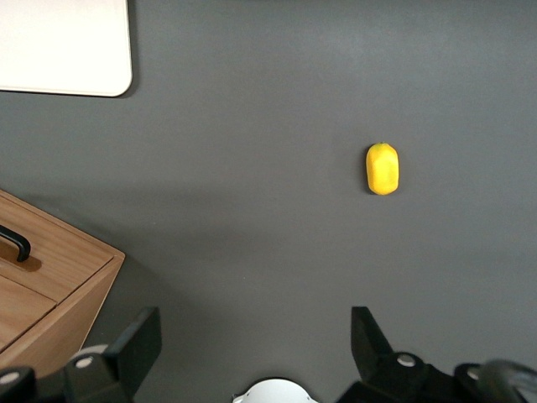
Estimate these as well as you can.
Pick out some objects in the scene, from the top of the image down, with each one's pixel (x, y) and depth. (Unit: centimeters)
- white rectangular board: [81, 47], 48.3 cm
- yellow block: [382, 159], 47.7 cm
- wooden drawer box: [50, 300], 41.4 cm

